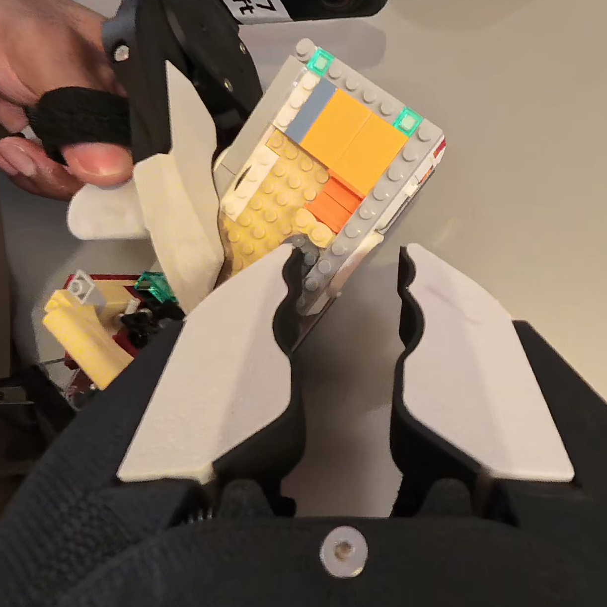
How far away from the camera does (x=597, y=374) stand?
0.544 ft

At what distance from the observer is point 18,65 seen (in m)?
0.16

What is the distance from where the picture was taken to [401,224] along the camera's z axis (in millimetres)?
202

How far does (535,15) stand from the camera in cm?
19.1

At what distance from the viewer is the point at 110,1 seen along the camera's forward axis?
0.28m

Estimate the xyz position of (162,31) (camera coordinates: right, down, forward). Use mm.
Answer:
(-51, -103, 150)

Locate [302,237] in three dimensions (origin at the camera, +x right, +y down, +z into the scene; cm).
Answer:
(0.1, -2.5, 14.7)

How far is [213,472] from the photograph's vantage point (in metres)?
0.07

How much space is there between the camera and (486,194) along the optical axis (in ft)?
0.62

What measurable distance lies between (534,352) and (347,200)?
0.276 ft

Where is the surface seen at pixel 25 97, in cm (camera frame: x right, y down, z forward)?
(-11.1, -8.6, 17.4)

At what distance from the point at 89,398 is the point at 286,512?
105 mm

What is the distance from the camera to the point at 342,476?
197 mm

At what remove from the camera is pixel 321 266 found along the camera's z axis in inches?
5.59

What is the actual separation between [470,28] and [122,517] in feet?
0.85
